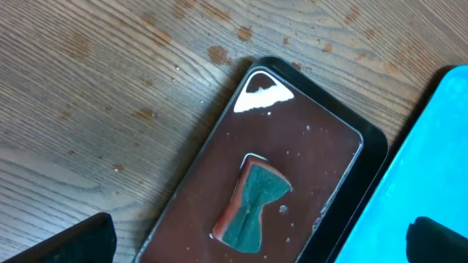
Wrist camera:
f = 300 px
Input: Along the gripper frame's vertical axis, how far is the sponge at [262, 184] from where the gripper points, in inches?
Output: down 5.1
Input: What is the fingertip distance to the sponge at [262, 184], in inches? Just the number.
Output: 9.1
